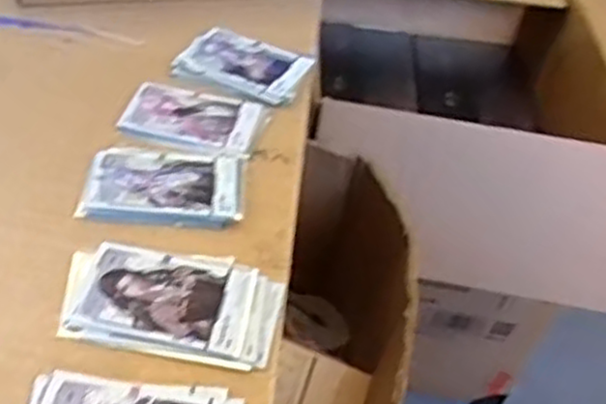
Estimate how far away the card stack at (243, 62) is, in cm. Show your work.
Edges: (185, 47), (301, 84)
Real span ≈ 10.2 cm
Span in the image = sqrt((301 - 185)^2 + (84 - 47)^2) = 122 px
Focal length ≈ 740 px
Depth = focal length * real span / span in the image = 740 * 10.2 / 122 = 61.9 cm
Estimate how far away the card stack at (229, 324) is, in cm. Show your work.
Edges: (65, 285), (281, 324)
Real span ≈ 13.0 cm
Span in the image = sqrt((281 - 65)^2 + (324 - 285)^2) = 219 px
Depth = focal length * real span / span in the image = 740 * 13.0 / 219 = 43.9 cm
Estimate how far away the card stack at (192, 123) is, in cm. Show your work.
Edges: (126, 106), (259, 132)
Real span ≈ 10.6 cm
Span in the image = sqrt((259 - 126)^2 + (132 - 106)^2) = 136 px
Depth = focal length * real span / span in the image = 740 * 10.6 / 136 = 57.7 cm
